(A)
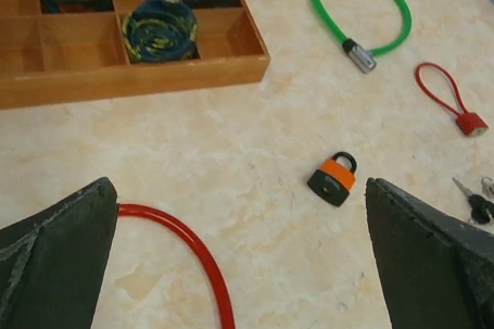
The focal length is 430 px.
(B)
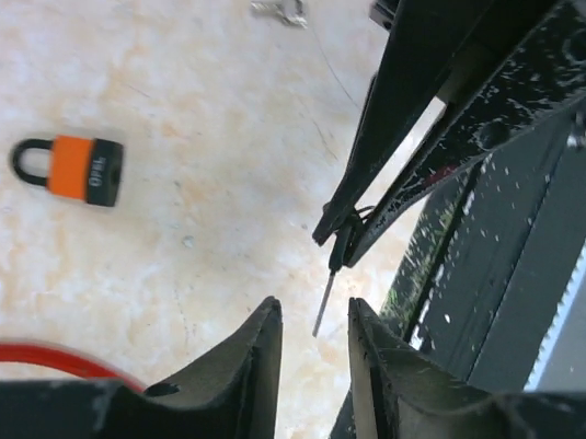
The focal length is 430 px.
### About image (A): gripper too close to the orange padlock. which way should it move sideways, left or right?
left

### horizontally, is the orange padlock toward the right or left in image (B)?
left

